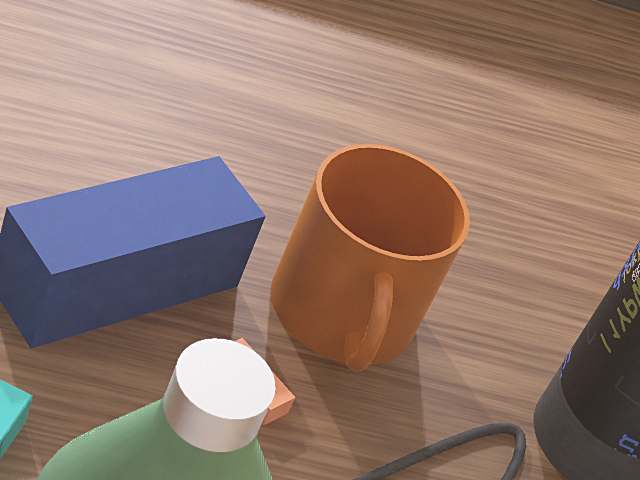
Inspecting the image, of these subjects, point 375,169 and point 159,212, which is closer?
point 159,212

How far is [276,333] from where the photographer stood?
0.919 m

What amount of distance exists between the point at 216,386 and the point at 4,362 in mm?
406

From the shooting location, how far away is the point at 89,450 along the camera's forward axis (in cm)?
50.0

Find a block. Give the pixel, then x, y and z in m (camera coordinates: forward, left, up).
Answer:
[124, 249], at (0.844, 0.104, -0.005)

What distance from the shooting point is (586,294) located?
102.7 centimetres

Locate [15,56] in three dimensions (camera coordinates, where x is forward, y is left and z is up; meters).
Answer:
(1.018, 0.195, 0.117)

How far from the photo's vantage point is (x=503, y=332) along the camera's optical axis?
3.210 ft

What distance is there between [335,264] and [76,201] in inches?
5.71

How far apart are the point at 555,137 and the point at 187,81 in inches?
10.66

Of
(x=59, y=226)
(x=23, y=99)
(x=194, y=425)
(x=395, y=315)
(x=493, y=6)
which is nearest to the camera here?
(x=194, y=425)

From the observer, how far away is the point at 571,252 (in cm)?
105.2

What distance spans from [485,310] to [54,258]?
0.292 m

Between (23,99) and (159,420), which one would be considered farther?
(23,99)

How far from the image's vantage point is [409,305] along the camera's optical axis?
0.893 meters

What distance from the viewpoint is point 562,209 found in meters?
1.081

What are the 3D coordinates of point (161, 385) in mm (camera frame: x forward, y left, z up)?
(866, 86, -79)

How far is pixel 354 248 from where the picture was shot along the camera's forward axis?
863mm
